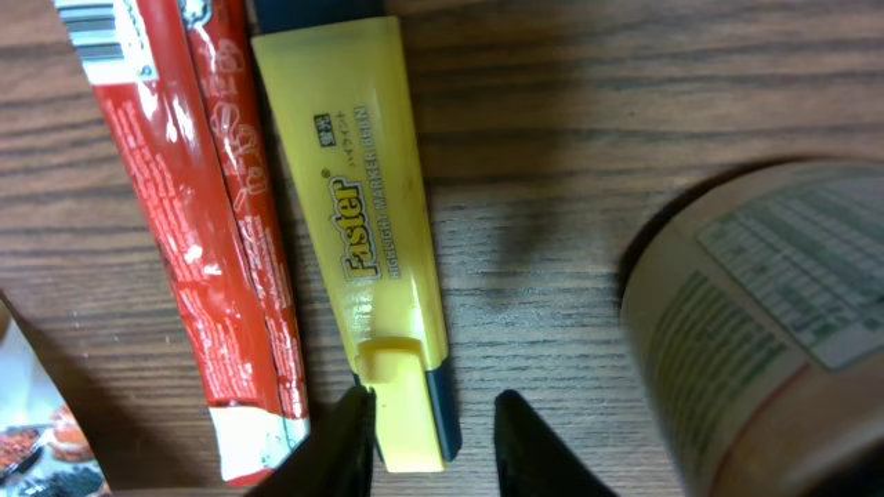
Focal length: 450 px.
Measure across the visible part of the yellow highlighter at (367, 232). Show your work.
True span ≈ 2.4 cm
Endpoints: (312, 241), (428, 223)
Apparent span = √((428 − 312)² + (241 − 223)²) = 117 px
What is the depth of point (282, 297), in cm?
10.4
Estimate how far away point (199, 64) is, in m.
0.082
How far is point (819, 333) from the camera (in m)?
0.054
